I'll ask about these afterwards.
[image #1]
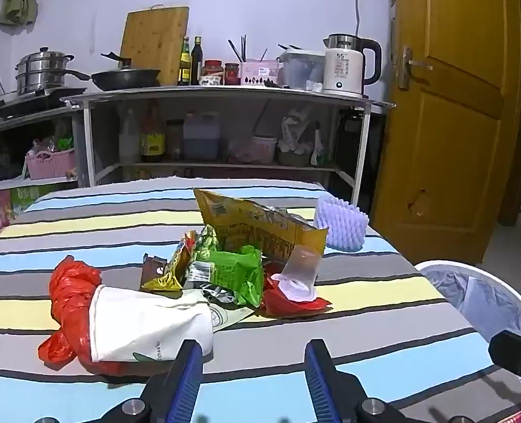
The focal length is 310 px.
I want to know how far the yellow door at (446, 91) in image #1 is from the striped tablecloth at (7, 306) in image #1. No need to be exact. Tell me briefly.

Straight line: 1.48 m.

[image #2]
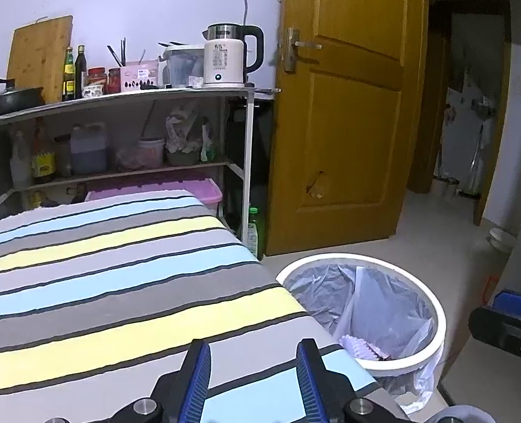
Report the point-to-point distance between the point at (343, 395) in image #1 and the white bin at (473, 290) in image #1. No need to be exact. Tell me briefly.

Straight line: 0.51 m.

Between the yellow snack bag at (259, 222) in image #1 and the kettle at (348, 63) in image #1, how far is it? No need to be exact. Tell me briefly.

Just about 0.91 m.

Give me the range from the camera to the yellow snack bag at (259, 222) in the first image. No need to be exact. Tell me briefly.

Looks like 0.28 m.

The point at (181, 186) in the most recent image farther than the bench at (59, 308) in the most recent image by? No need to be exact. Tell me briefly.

By about 0.98 m.

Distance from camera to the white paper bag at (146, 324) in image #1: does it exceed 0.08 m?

Yes

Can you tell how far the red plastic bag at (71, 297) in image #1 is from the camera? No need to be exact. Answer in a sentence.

That's 0.19 m.

